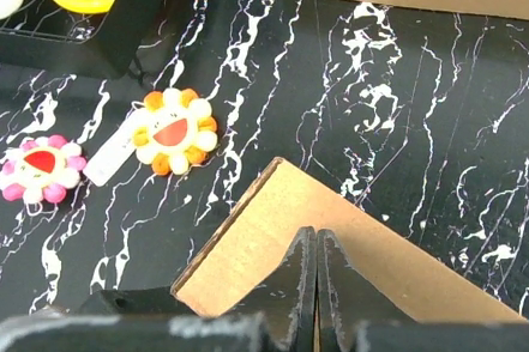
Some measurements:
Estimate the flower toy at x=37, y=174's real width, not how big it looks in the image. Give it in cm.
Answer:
6.6 cm
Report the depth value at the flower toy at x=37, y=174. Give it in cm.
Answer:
37.8 cm
